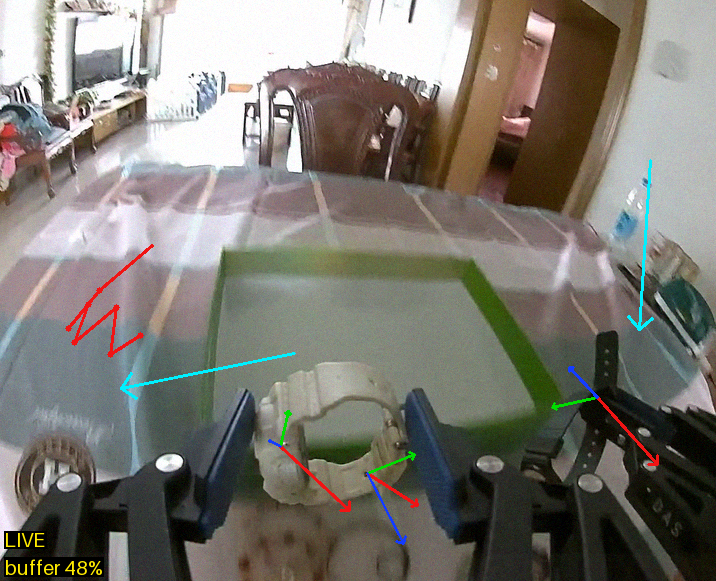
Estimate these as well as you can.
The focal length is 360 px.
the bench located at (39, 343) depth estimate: 26 cm.
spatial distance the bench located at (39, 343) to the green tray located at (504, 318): 49 cm.
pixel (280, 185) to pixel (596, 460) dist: 64 cm.
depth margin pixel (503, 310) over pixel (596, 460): 19 cm.
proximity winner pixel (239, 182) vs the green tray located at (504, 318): The green tray located at (504, 318).
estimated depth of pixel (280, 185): 64 cm.
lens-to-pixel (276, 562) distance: 18 cm.
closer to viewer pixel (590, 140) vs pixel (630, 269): Pixel (630, 269).
